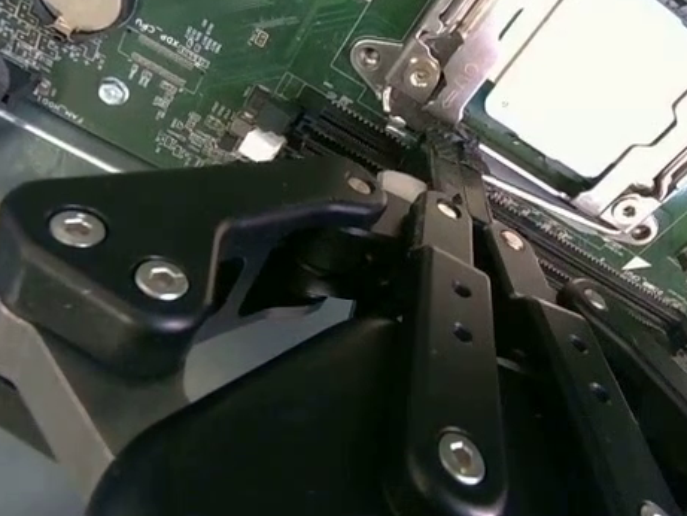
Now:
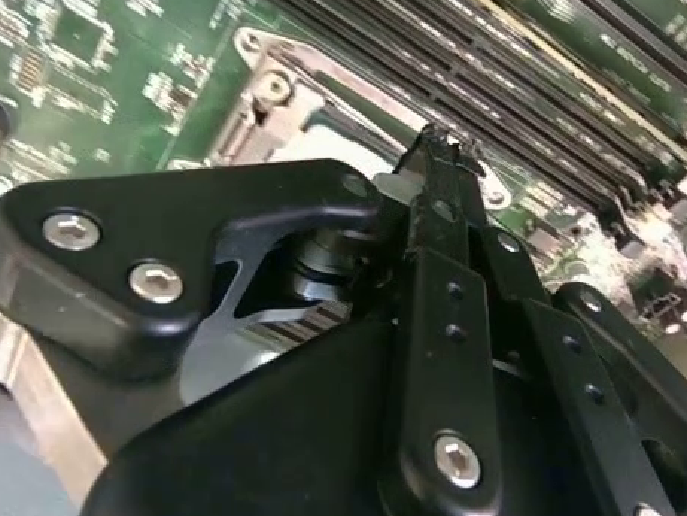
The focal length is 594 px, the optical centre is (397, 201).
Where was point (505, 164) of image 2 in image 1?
out of view
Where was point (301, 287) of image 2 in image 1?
moved
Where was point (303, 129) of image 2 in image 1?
out of view
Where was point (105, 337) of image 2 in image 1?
on the gripper
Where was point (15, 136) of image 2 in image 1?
[140, 13]
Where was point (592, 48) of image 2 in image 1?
out of view
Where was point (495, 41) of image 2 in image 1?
out of view
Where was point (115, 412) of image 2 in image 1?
on the gripper
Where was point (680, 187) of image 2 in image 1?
out of view
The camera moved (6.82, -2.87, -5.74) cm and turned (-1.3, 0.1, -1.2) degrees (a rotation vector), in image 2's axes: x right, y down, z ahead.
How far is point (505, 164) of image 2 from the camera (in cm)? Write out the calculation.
Match in image 1: out of view, so can't triangulate
Depth: about 19.4 cm
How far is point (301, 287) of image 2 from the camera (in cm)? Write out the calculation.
Match in image 1: it moved, so can't triangulate
Depth: about 10.7 cm
